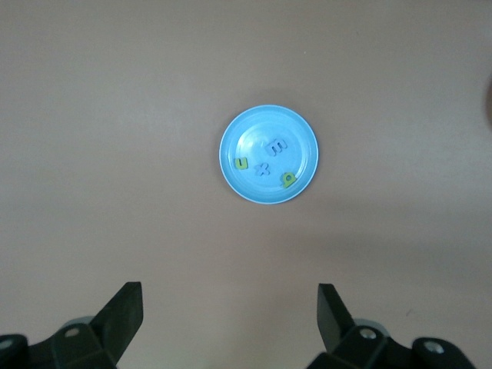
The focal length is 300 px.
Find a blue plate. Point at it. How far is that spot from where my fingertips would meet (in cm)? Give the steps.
Where the fingertips would meet: pixel (229, 300), depth ≈ 16.4 cm
Blue plate: pixel (262, 194), depth ≈ 62.2 cm
Forward = object depth - fingertip depth = 62.2 - 16.4 = 45.8 cm
Right of the fingertips ≈ 4.0 cm
Down from the fingertips ≈ -4.8 cm
Straight-line distance = √(forward² + right² + down²) = √(45.8² + 4.0² + (-4.8)²) = 46.2 cm
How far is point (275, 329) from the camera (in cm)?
66.8
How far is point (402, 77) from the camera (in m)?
0.598
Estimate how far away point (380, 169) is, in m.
0.620
